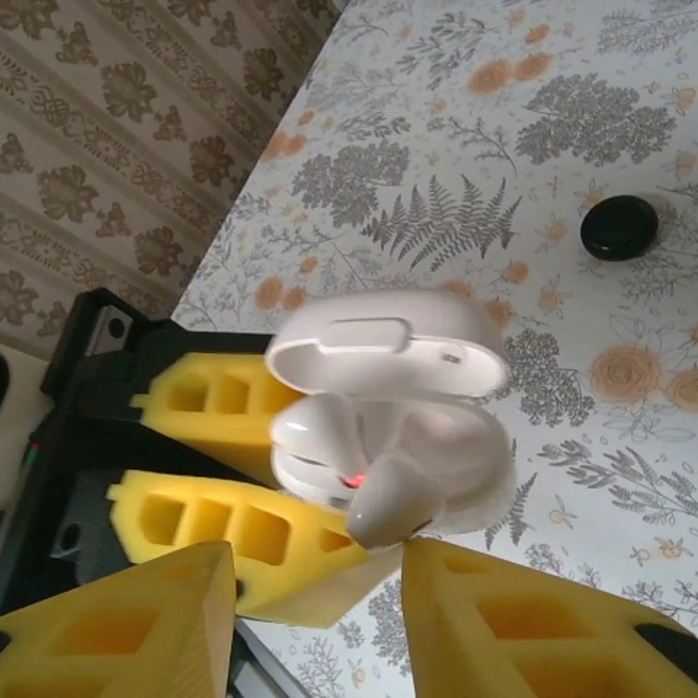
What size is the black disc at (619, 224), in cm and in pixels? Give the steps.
Real size ≈ 4.8 cm
Edge pixels: (619, 195), (619, 261)
Size in the image = 261 - 195 = 66 px
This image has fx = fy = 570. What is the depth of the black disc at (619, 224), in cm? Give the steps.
Depth = focal length * real size / size in the image = 570 * 4.8 / 66 = 41.5 cm
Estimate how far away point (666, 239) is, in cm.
39.1
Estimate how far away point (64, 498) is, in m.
0.14
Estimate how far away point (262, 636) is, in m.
0.46
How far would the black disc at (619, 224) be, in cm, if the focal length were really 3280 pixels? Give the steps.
Depth = focal length * real size / size in the image = 3280 * 4.8 / 66 = 238.5 cm
